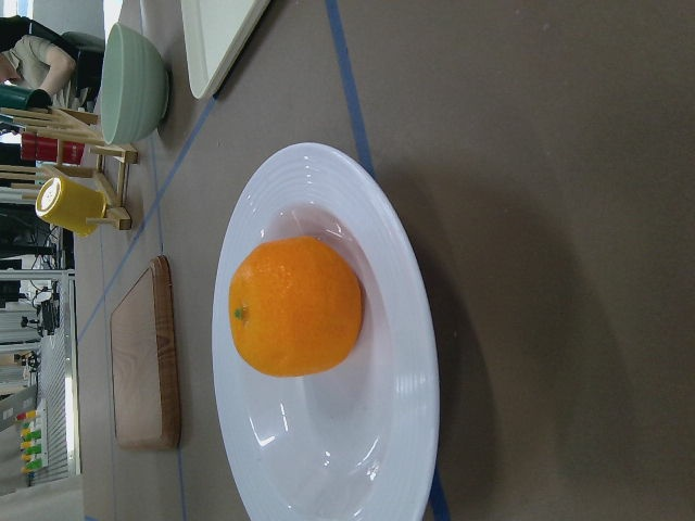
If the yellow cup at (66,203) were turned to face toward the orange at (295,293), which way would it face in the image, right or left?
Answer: right
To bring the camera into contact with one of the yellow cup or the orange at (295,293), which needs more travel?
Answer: the yellow cup
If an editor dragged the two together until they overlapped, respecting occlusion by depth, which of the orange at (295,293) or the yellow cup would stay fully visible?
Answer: the orange
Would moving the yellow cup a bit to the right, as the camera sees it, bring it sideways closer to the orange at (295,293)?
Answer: yes
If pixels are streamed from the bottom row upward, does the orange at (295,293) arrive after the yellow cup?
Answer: no
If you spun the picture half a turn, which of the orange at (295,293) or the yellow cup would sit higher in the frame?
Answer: the orange
